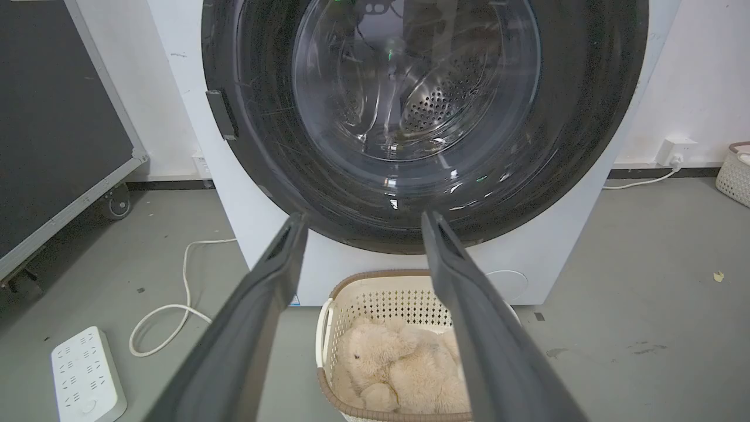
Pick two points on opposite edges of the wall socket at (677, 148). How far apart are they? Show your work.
Actual span ≈ 9.9 cm
Opposite edges: (669, 166), (682, 138)
Apparent span = √((682 - 669)² + (166 - 138)²) = 31 px
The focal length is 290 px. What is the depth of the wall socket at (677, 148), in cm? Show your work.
Depth = focal length × actual span / apparent span = 290 × 9.9 / 31 = 92.6 cm
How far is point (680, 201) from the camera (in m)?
0.896
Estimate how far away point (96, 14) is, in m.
0.782
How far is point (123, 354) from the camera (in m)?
0.594
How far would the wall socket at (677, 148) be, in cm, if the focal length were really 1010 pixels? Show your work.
Depth = focal length × actual span / apparent span = 1010 × 9.9 / 31 = 322.5 cm
